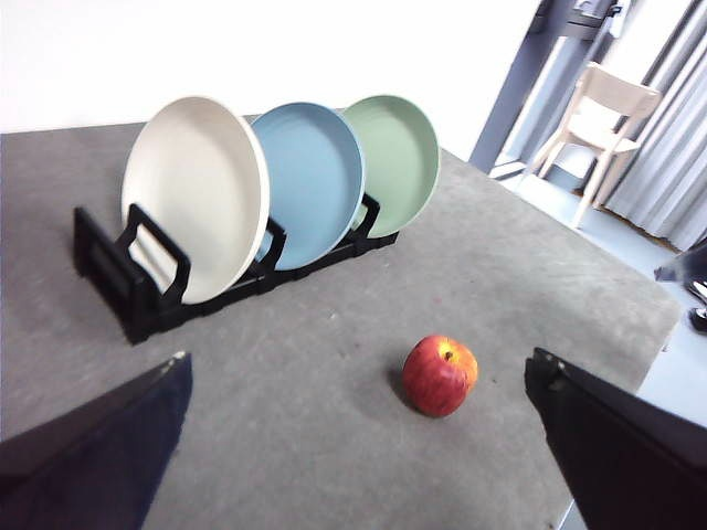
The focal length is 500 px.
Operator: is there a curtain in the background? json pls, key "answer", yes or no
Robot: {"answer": "yes"}
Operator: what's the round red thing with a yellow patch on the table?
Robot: an apple
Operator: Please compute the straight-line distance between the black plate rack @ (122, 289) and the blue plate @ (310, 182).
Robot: 9.3 in
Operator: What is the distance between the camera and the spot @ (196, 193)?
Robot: 20.9 in
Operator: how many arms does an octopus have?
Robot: eight
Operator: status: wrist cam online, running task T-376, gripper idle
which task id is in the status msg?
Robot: T-376
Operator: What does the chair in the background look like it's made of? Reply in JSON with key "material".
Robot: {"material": "wood"}
